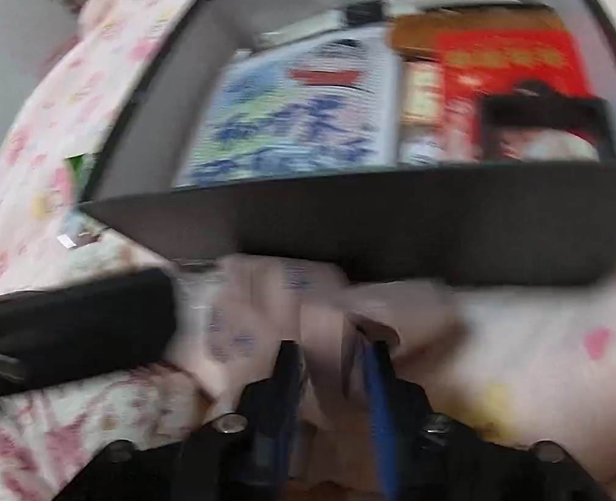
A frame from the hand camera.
Question: From the camera's point of view, is the surface at (x=118, y=171) or the surface at (x=362, y=140) farther away?
Answer: The surface at (x=118, y=171)

Question: The surface at (x=537, y=494) is how far from the surface at (x=362, y=140) (m)?
Answer: Approximately 0.192 meters

Question: I need to know which of the surface at (x=272, y=60) and the surface at (x=537, y=494) is farther from the camera.
Answer: The surface at (x=272, y=60)

Question: How far back from the lens is the surface at (x=475, y=269) (m)?
Answer: Approximately 0.156 meters

